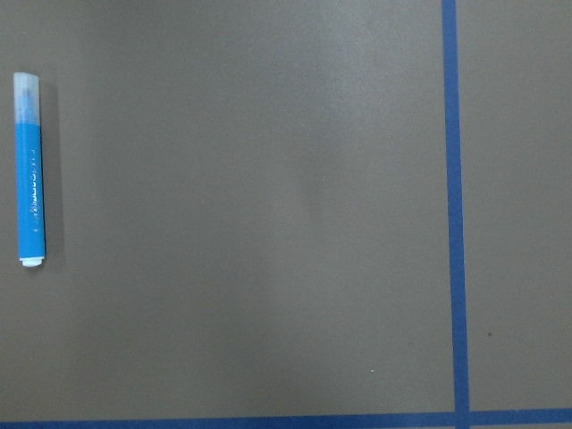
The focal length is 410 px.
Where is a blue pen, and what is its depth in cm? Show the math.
Pixel: (27, 84)
Edge pixels: (25, 73), (32, 267)
Apparent size = sqrt((32 - 25)^2 + (267 - 73)^2) = 194 px
Physical size: about 13.5 cm
Depth = focal length * physical size / apparent size = 410 * 13.5 / 194 = 28.5 cm
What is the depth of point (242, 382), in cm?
28.7
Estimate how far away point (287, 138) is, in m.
0.293
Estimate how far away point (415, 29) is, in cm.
29.4
